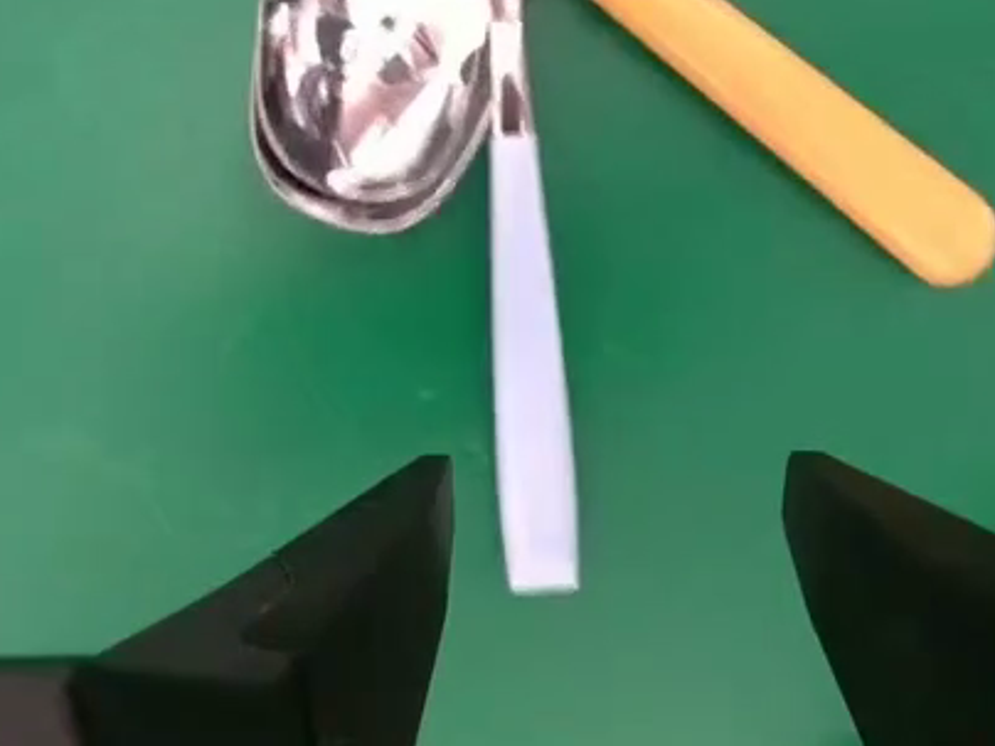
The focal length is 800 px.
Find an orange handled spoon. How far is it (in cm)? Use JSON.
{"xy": [781, 102], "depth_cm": 14.6}
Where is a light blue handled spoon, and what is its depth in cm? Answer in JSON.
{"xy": [515, 373], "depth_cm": 14.7}
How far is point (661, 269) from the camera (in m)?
0.158
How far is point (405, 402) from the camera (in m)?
0.157
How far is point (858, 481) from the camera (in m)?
0.092
